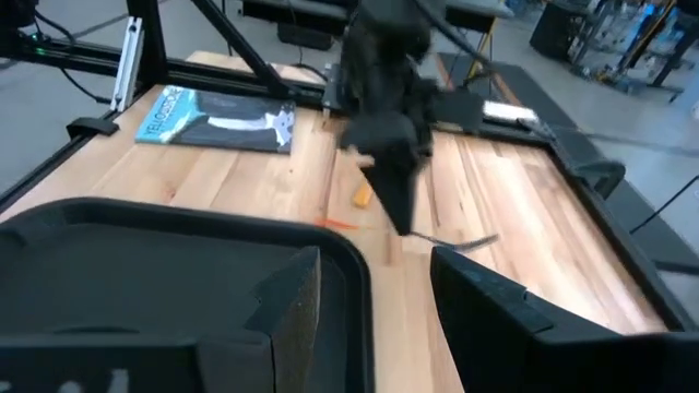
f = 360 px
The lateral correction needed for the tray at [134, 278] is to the left.
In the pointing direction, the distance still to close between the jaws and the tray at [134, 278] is 0.184 m.
